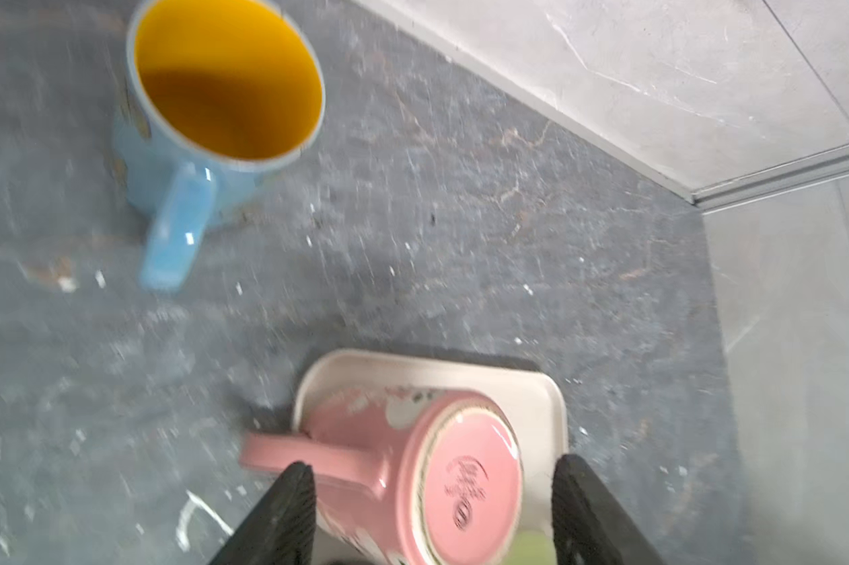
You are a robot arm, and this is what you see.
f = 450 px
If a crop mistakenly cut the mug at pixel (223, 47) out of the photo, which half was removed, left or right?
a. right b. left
b

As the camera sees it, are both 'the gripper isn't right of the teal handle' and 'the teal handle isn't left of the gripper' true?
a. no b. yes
a

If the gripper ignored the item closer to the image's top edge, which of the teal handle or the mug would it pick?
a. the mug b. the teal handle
b

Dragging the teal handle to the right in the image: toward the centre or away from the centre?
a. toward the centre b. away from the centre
a

